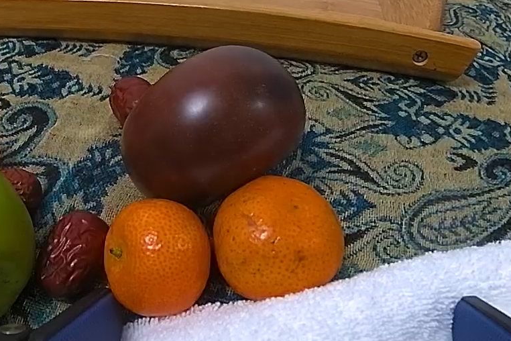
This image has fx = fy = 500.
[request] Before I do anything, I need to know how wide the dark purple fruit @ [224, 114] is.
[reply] 2.5 inches
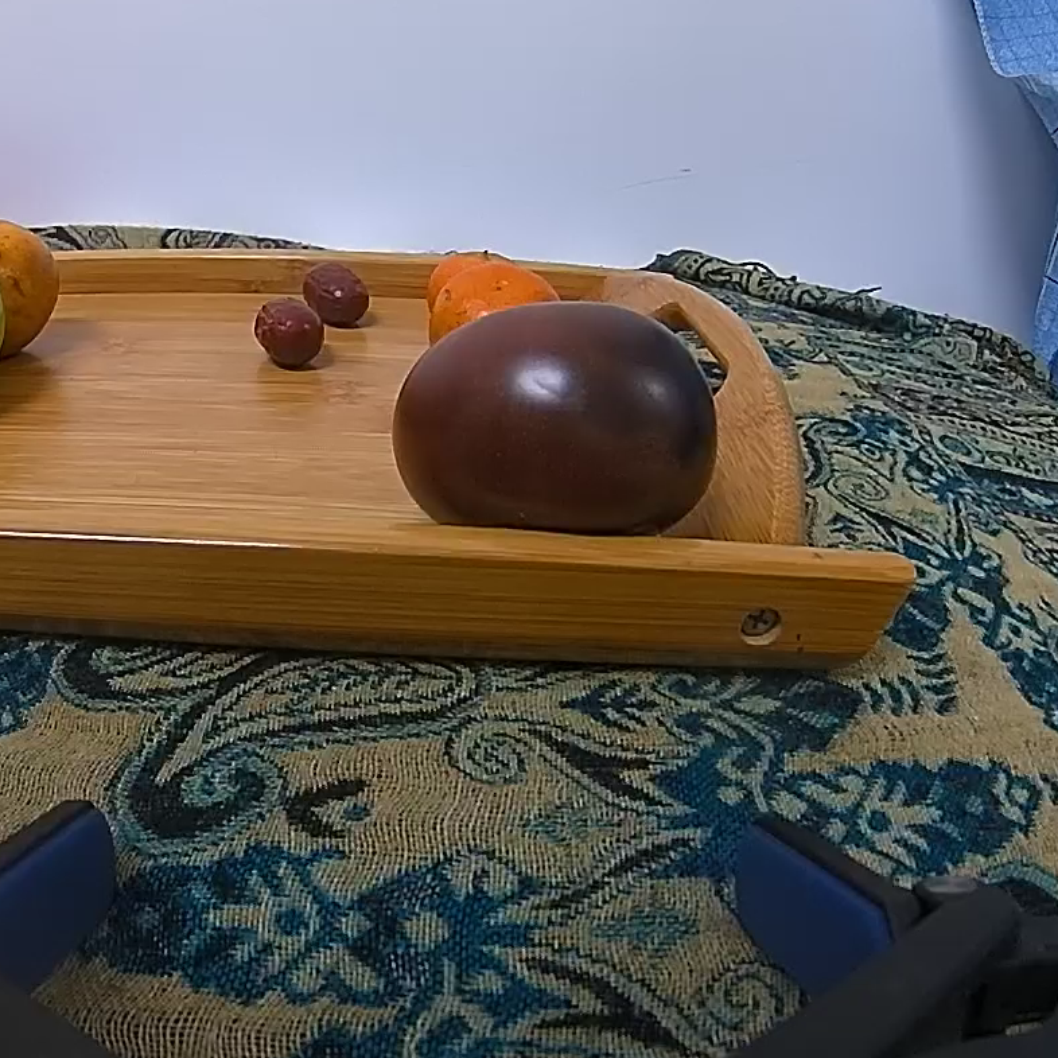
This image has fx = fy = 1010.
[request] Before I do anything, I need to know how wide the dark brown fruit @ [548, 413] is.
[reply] 1.8 inches
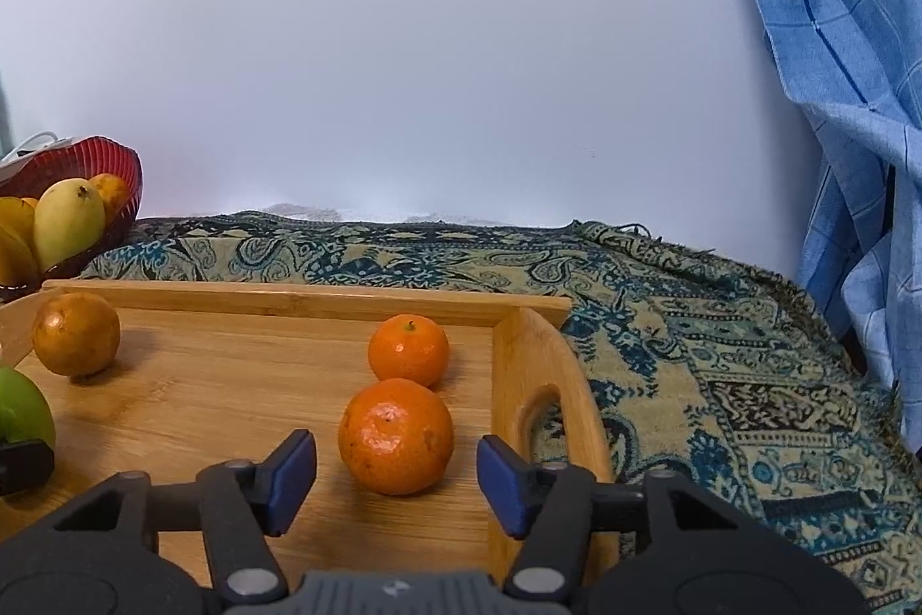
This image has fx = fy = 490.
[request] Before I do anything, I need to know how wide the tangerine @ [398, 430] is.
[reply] 1.6 inches
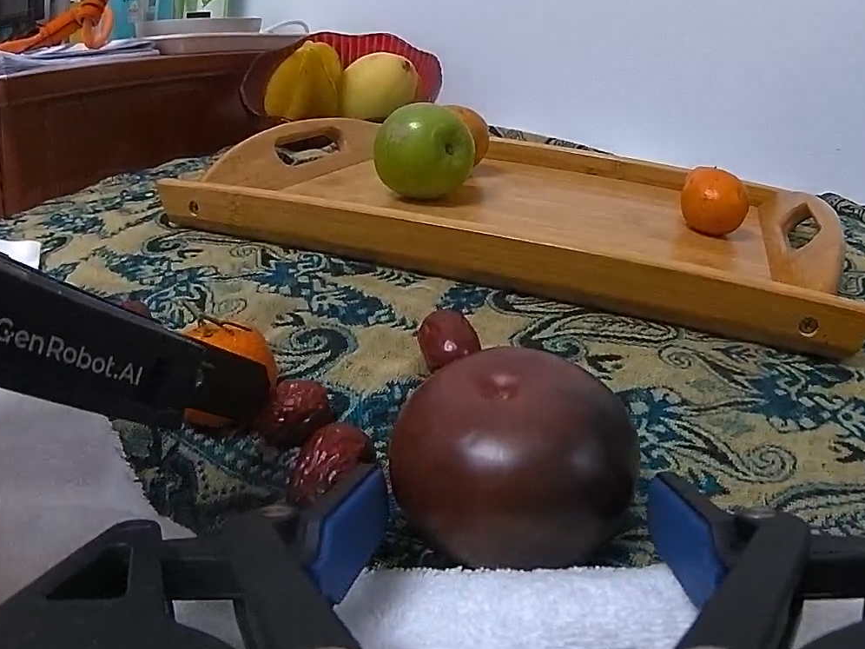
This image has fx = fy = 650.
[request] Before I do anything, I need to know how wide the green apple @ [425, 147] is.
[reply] 2.4 inches
